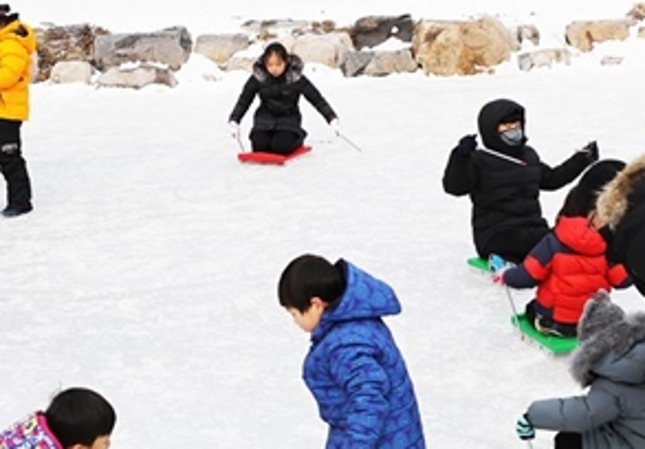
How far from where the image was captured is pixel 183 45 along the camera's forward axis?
13.5 metres

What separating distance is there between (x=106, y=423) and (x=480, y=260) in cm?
365

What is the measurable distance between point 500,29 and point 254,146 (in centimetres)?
458

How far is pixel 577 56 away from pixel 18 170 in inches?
282

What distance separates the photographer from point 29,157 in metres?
10.3

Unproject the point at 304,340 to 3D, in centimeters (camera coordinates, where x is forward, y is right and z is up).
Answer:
(596, -8, -55)

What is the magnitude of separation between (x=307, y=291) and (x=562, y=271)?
2.46 meters

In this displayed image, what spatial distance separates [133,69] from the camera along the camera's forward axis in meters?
13.2

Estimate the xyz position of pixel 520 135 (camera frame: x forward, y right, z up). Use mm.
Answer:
(6289, 1015, 457)

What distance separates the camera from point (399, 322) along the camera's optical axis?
6128 millimetres

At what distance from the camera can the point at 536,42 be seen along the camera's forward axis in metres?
13.5

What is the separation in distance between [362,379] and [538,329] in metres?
2.49

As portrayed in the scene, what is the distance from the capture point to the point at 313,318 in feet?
11.2

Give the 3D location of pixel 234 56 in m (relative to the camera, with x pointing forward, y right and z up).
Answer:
(13.55, -0.95, 1.83)

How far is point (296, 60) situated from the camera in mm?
9702

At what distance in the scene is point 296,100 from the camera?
32.3 ft

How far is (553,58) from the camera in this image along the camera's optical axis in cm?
1338
